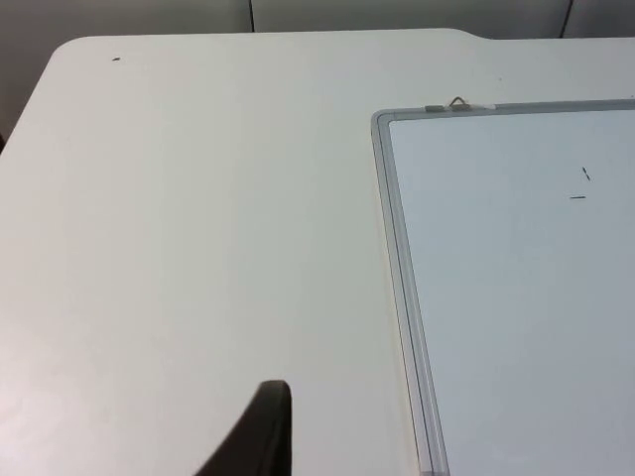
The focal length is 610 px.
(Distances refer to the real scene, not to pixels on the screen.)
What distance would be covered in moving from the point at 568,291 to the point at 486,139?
0.187 m

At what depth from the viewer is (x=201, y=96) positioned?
0.657 m

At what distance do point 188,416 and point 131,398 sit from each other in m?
0.043

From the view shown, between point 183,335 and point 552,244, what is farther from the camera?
point 552,244

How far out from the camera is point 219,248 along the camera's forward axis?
51.2 cm

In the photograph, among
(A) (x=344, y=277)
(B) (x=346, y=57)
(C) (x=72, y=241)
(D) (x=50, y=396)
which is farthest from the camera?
(B) (x=346, y=57)

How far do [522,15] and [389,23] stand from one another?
166mm

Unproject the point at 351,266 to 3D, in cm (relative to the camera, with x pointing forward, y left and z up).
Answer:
(49.6, -2.5, -1.4)

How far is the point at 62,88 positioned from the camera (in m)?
0.672

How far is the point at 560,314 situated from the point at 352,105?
0.309 meters

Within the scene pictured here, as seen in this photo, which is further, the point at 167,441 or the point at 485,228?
the point at 485,228

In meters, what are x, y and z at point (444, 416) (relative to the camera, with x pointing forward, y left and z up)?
(0.405, -0.082, -0.112)

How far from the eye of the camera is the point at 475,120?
61.1 cm

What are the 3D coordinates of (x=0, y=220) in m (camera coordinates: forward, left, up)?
(0.537, 0.280, 0.025)

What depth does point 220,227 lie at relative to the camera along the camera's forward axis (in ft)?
1.730

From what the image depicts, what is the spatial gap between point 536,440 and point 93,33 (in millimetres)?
724

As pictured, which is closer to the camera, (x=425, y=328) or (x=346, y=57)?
(x=425, y=328)

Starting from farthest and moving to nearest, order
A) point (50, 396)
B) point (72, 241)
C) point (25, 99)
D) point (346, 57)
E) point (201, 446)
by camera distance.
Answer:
point (25, 99) → point (346, 57) → point (72, 241) → point (50, 396) → point (201, 446)

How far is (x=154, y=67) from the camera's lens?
697mm

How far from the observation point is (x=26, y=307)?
0.474m

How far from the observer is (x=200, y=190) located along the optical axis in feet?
1.835

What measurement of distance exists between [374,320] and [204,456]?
6.09 inches

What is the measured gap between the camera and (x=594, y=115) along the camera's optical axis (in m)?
0.611
